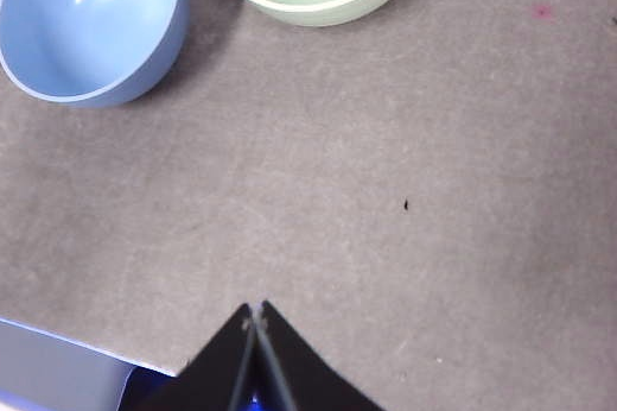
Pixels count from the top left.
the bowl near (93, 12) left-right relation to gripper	Left
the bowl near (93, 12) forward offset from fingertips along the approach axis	31.3 cm
